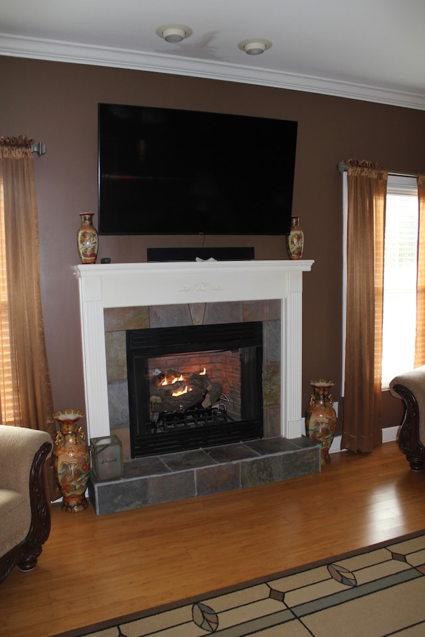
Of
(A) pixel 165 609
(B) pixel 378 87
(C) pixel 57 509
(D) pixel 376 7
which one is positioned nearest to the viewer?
(A) pixel 165 609

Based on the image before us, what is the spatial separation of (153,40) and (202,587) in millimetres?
3063

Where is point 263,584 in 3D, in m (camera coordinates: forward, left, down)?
(2.47, -0.25, 1.27)

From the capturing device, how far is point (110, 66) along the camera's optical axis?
10.9 feet

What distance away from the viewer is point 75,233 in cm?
335

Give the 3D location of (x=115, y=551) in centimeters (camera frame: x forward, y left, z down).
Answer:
(281, 52, 126)

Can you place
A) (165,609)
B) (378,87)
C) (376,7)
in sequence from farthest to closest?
(378,87)
(376,7)
(165,609)

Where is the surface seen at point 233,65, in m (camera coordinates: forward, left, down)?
(3.57, -0.14, -1.74)

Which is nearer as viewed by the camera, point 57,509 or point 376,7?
point 376,7

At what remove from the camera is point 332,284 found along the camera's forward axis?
4.15 metres

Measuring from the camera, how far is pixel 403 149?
4332mm

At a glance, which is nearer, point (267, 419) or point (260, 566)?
point (260, 566)

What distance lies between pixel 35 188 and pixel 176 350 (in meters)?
1.39

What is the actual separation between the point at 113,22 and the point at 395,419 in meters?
3.75

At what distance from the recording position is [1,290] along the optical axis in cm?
313

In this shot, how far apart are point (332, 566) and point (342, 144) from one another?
303cm

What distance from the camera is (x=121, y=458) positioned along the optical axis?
323 cm

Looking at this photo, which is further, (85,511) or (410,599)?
(85,511)

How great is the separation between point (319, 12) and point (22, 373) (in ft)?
8.78

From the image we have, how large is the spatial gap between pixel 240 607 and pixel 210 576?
10.3 inches

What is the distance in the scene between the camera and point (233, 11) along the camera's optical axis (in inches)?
110

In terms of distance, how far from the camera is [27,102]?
3.16 m

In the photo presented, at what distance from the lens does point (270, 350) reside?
3.88 metres
